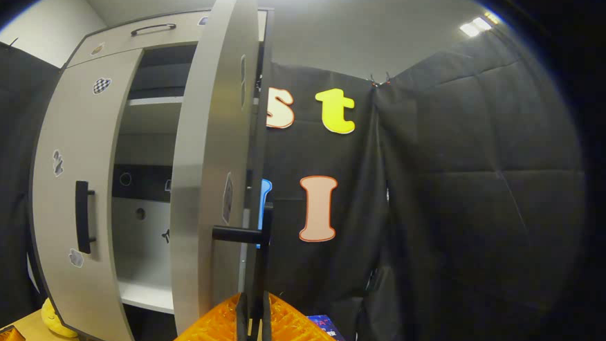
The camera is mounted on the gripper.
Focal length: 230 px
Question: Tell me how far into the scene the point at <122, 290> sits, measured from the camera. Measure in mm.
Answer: 289

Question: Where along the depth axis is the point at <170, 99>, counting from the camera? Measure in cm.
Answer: 32.7

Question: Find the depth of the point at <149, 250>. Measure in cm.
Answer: 53.0

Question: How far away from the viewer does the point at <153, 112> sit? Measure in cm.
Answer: 36.1

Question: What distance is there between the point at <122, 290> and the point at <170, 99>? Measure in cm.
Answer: 47.1

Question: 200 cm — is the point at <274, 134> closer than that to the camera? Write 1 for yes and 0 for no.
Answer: 1

